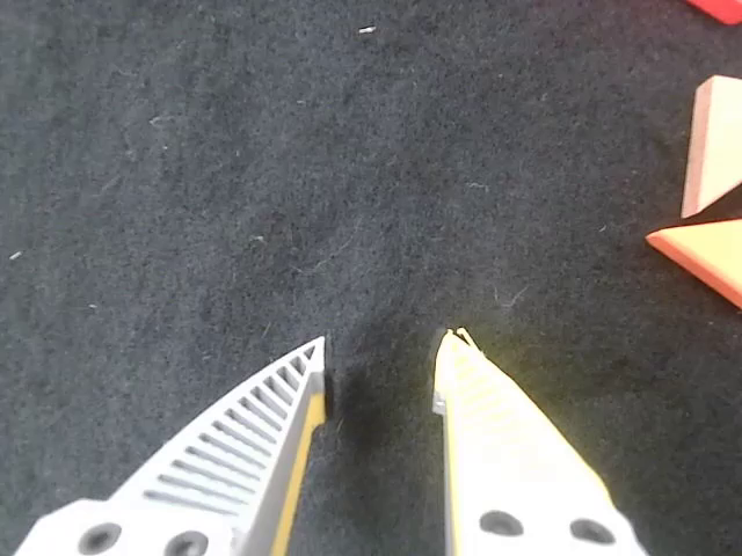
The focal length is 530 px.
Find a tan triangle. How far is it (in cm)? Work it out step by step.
Pixel: (714, 156)
Opposite edges: (711, 202), (725, 77)
Apparent size = sqrt((725 - 711)^2 + (202 - 77)^2) = 126 px
Actual size: about 3.1 cm
Distance = focal length * actual size / apparent size = 530 * 3.1 / 126 = 13.0 cm
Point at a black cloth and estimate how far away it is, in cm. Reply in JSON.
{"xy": [240, 180], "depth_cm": 14.2}
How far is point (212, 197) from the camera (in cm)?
14.2
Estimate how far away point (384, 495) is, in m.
0.127
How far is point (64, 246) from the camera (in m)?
0.144
